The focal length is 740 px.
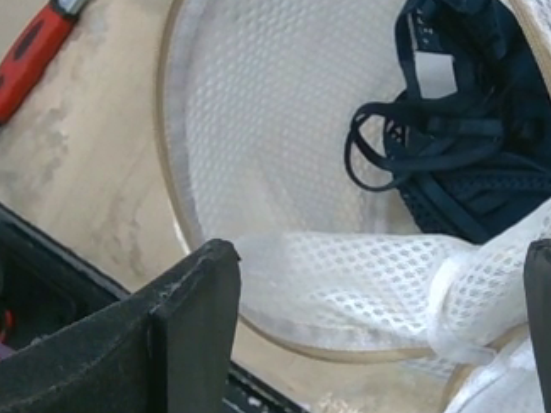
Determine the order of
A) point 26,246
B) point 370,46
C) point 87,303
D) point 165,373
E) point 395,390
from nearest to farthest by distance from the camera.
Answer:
1. point 165,373
2. point 370,46
3. point 395,390
4. point 87,303
5. point 26,246

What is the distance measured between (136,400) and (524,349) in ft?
0.605

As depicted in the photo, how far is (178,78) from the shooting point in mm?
253

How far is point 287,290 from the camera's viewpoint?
0.867 ft

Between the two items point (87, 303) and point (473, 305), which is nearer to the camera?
point (473, 305)

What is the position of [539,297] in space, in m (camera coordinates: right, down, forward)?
(0.049, 0.017, 0.132)

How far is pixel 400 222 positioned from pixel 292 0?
11.6cm

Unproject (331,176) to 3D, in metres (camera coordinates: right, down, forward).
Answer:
(0.024, -0.013, 0.309)

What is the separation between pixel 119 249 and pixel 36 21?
200mm

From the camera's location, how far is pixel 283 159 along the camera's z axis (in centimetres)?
29.1

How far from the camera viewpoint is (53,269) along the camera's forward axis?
519mm

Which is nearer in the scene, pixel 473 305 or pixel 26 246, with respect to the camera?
pixel 473 305

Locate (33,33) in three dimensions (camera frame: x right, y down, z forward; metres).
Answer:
(-0.176, -0.129, 0.571)

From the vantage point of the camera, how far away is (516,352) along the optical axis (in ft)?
0.811

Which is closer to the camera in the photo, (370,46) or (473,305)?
(473,305)

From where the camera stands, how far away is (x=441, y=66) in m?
0.299

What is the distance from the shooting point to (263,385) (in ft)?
1.294

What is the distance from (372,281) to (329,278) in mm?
16

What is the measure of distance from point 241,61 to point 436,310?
0.365 ft

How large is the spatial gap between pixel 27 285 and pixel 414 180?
314 mm

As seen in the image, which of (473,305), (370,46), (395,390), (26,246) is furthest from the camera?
(26,246)

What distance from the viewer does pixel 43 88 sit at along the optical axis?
22.81 inches

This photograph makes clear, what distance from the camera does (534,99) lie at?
0.927 ft
